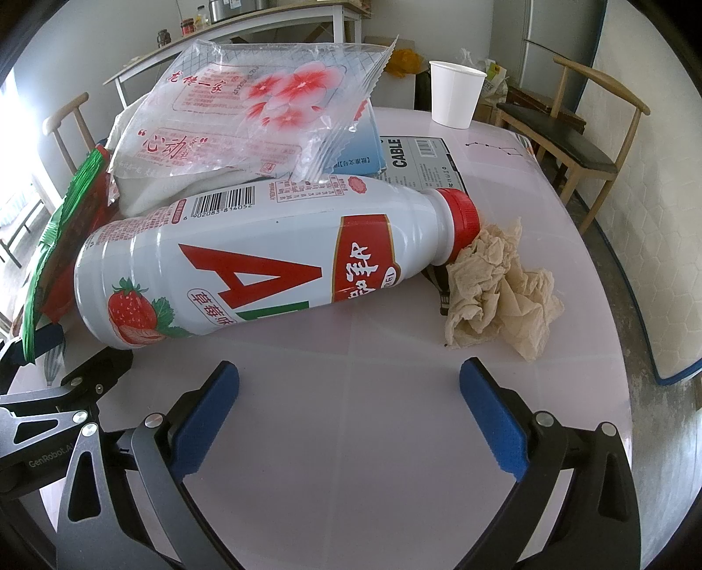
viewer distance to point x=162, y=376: 11.8 centimetres
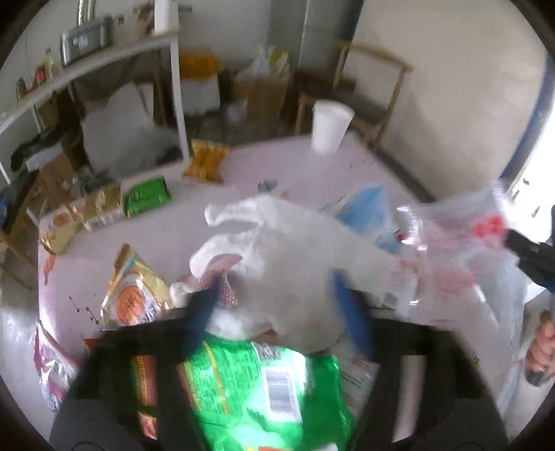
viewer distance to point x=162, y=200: 26.9 centimetres
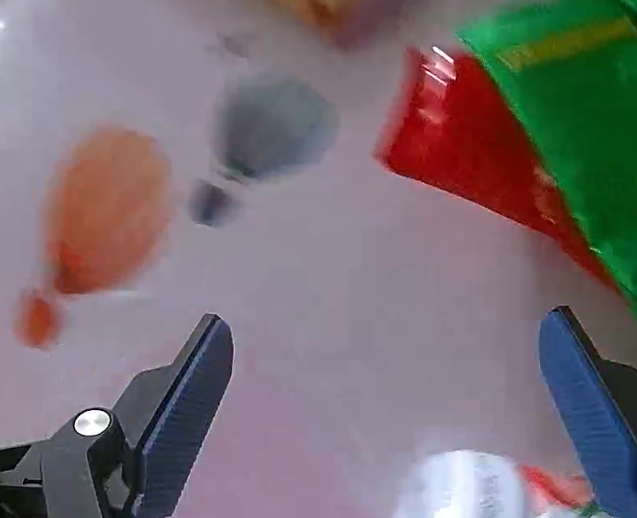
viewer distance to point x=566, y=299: 16.0 centimetres
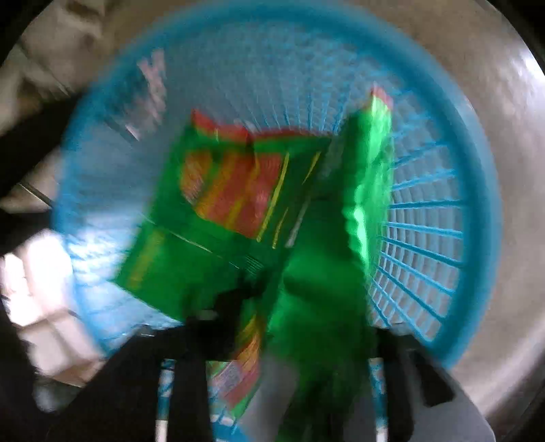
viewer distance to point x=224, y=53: 14.8 centimetres
